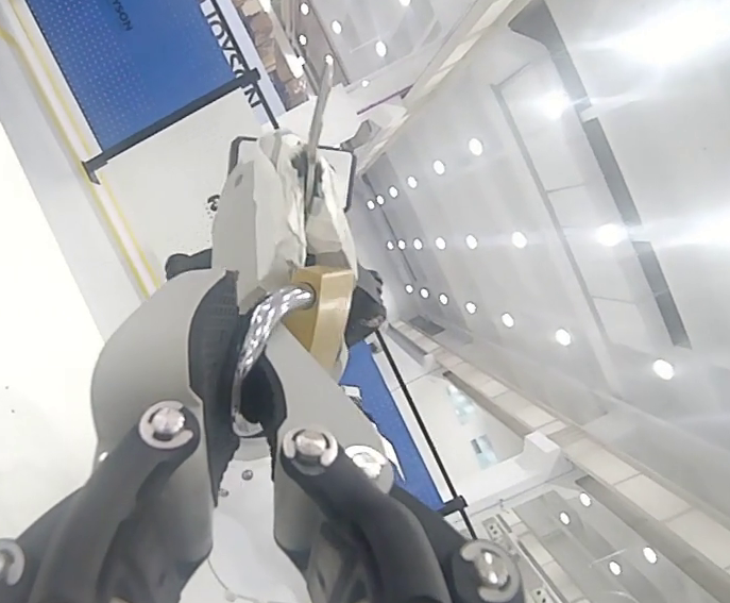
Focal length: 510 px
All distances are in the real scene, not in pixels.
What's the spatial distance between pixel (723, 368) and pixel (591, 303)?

1.41 metres

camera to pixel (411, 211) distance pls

7.77 metres

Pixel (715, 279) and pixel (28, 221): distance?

4.84 metres

